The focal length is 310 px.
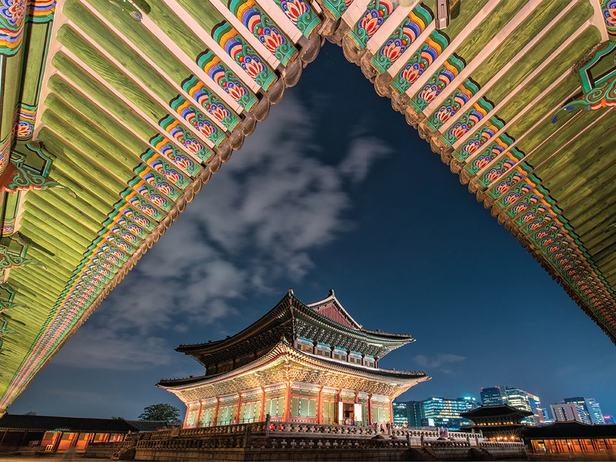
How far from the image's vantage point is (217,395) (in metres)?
26.4

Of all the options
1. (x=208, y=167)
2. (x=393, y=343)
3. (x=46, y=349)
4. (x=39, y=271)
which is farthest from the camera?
(x=393, y=343)

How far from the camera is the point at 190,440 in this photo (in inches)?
704

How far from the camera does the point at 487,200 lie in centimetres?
517

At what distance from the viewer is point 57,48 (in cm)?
343

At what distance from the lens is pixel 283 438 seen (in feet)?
44.0

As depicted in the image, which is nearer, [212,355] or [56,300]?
[56,300]

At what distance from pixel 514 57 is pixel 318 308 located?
27.1 m

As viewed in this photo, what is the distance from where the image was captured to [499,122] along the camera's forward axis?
4274mm

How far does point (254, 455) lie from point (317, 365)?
817 cm

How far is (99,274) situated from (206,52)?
5.76m

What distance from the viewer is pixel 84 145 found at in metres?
4.32

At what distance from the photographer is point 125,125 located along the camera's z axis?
4.18m

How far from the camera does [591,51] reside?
137 inches

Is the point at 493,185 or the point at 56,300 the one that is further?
the point at 56,300

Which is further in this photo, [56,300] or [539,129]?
[56,300]

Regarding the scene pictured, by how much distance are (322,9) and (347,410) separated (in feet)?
81.9

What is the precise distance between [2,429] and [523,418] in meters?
58.8

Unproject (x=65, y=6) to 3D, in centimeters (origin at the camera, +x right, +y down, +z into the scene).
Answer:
(-248, -228, 317)

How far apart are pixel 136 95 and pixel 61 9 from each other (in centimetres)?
98

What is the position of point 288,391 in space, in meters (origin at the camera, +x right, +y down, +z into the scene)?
(-1.27, 10.29, 19.98)

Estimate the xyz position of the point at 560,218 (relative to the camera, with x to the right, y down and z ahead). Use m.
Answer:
(4.25, -0.21, 5.24)

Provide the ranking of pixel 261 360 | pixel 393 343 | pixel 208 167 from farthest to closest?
1. pixel 393 343
2. pixel 261 360
3. pixel 208 167
